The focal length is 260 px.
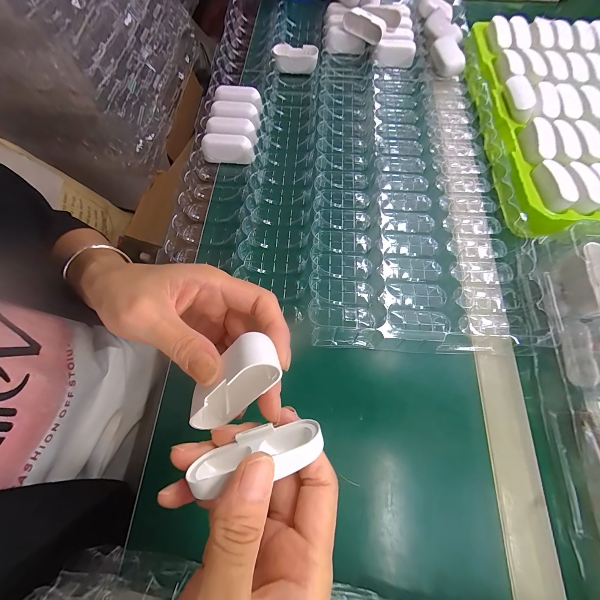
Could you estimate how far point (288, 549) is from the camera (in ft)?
0.378

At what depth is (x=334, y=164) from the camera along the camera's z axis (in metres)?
0.348

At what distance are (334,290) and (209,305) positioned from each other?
0.150 meters

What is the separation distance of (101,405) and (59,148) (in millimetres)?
828

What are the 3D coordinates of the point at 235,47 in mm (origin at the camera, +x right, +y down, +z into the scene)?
(-105, -410, 430)

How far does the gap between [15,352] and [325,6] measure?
0.641m

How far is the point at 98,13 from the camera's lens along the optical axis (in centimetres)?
54.6

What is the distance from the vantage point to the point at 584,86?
368 mm

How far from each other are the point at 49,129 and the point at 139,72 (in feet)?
0.898

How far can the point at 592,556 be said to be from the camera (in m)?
0.212

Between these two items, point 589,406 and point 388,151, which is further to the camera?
point 388,151

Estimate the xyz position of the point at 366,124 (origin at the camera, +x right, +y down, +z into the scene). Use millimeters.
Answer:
(95, -251, 380)

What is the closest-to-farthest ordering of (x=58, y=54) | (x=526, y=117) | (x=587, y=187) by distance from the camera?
1. (x=587, y=187)
2. (x=526, y=117)
3. (x=58, y=54)

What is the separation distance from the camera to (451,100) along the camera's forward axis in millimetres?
395

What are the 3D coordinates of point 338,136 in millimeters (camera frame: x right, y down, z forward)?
(52, -224, 364)

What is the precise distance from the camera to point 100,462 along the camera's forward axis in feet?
0.876

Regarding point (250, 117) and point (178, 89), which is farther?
point (178, 89)

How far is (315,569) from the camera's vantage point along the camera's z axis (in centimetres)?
10.8

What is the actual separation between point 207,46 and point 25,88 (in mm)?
860

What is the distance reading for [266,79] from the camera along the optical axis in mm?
375

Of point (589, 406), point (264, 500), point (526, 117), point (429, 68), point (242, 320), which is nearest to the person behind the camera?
point (264, 500)
